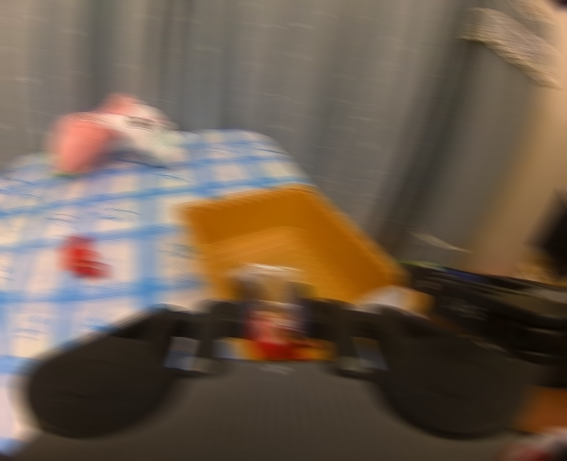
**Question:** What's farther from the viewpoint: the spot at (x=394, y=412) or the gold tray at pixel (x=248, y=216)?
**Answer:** The gold tray at pixel (x=248, y=216).

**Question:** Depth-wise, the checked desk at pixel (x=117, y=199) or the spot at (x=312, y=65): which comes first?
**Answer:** The checked desk at pixel (x=117, y=199).

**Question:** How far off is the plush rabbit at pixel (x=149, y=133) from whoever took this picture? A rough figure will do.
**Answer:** 472mm.

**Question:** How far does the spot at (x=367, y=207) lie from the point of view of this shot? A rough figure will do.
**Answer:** 1216mm.

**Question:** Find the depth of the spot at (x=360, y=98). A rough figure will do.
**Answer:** 937mm.

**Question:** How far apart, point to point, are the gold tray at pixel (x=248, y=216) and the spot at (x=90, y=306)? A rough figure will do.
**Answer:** 258mm.

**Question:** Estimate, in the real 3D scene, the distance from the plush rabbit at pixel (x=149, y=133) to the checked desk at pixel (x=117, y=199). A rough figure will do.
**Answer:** 150mm.

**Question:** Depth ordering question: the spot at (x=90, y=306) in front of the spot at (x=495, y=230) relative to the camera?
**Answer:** Yes.

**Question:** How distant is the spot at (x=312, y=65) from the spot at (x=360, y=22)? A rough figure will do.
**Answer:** 297mm.

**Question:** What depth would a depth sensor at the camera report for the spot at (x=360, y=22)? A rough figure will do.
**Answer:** 722mm.

